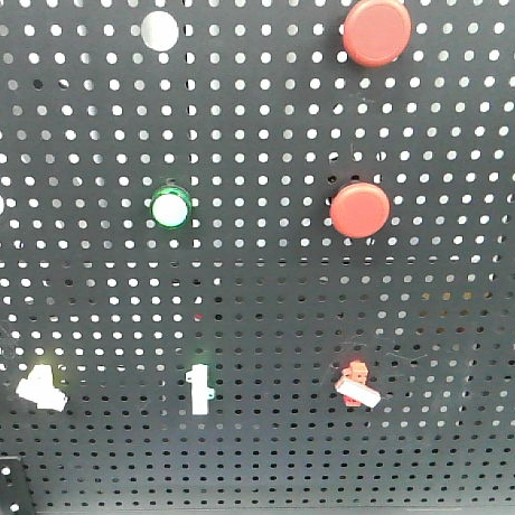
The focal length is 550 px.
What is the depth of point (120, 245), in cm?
39.5
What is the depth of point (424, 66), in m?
0.348
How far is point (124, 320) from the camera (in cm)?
42.5
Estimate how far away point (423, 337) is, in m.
0.440
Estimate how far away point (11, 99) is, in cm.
35.1
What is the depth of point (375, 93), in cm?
35.4
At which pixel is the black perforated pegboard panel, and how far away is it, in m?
(170, 260), 0.403 m
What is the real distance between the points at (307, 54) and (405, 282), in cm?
18.2
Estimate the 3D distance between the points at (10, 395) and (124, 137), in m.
0.246
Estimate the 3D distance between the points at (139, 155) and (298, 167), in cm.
10.7
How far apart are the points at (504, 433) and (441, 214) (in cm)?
22.5
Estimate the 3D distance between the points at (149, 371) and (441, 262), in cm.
24.3
